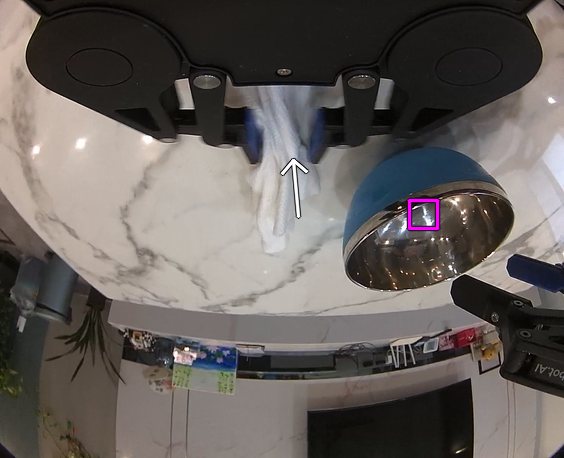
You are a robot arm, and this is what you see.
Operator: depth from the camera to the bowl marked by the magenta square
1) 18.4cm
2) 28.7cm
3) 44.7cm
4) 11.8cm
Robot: 1)
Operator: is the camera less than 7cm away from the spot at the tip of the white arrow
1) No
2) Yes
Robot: 1)
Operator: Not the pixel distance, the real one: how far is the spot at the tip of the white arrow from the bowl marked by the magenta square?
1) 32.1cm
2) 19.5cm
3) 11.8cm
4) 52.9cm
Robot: 3)
